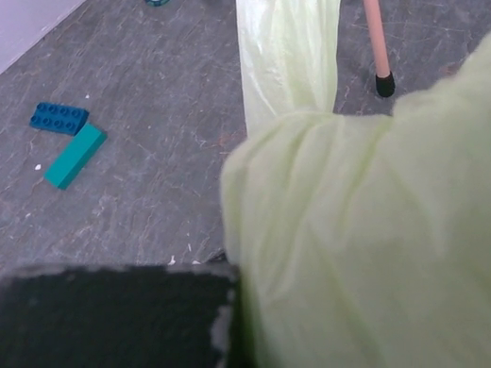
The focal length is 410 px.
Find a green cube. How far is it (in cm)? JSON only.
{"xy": [82, 146], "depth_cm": 45.1}
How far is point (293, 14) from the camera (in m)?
0.095
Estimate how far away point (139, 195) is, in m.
0.436
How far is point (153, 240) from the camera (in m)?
0.417
